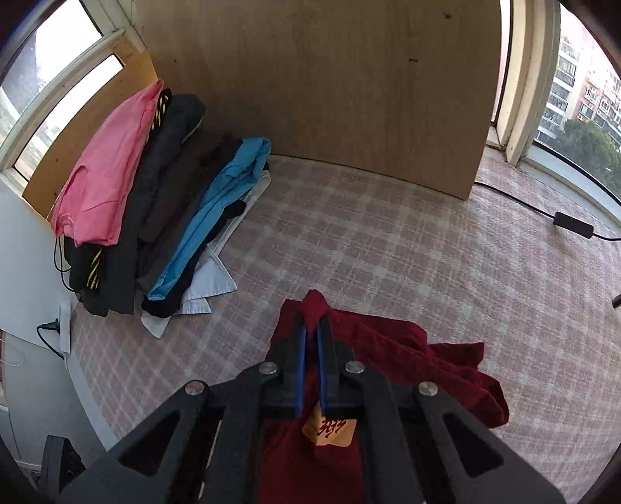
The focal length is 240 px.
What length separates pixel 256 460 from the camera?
4.2cm

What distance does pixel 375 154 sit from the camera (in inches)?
10.26

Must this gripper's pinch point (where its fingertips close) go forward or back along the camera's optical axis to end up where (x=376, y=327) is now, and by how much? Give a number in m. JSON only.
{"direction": "forward", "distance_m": 0.070}

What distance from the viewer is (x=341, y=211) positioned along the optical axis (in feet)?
0.892

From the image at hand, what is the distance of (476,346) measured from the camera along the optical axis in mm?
163

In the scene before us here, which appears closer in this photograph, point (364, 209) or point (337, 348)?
point (337, 348)

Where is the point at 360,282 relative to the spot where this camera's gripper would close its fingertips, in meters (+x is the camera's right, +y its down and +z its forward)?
(0.048, -0.013, 0.100)

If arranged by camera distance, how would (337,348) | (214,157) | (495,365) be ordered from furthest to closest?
(214,157)
(495,365)
(337,348)

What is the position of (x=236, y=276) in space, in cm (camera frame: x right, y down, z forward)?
(-8.5, 2.1, 26.9)

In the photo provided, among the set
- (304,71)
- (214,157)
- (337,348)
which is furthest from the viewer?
(214,157)

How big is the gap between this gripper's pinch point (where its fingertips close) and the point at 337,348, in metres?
0.039

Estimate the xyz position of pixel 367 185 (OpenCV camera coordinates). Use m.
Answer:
(0.071, -0.090, 0.279)

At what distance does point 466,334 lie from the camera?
0.586ft

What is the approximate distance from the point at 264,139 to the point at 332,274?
0.204 metres

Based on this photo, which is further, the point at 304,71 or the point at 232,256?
the point at 232,256

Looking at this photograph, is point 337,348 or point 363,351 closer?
point 337,348

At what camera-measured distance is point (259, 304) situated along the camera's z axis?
0.808ft

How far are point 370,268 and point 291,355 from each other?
0.537 feet

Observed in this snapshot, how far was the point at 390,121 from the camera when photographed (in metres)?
0.214

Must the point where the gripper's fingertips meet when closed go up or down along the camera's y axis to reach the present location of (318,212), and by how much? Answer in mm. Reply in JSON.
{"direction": "up", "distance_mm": 90}

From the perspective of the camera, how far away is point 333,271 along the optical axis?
24.1 cm

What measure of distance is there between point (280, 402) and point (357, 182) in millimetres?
269

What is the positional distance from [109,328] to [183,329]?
0.202m

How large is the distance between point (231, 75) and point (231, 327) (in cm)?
32.2

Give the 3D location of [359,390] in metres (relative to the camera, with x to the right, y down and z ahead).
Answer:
(0.017, 0.045, 0.070)

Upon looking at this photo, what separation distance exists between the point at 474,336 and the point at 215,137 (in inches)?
14.08

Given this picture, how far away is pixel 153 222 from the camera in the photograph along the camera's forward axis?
218 mm
